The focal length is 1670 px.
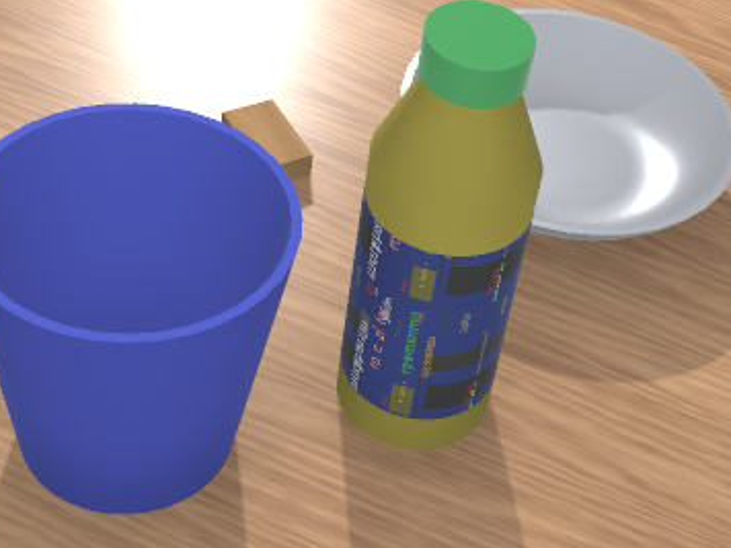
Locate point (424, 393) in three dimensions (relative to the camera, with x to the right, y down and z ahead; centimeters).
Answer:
(1.8, 3.6, 50.2)

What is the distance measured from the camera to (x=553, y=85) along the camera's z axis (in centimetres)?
64.5

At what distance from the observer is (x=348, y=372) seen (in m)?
0.52

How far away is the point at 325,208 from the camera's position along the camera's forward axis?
593 mm

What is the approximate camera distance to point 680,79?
0.63 metres

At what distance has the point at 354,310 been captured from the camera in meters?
0.50

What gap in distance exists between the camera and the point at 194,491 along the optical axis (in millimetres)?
501

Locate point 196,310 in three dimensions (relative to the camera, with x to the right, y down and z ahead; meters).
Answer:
(-0.052, 0.011, 0.520)

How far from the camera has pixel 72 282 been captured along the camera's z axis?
511 mm

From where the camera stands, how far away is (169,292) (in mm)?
520

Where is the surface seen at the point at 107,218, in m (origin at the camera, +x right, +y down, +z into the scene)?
(-0.076, -0.017, 0.503)

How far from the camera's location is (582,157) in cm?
62.0
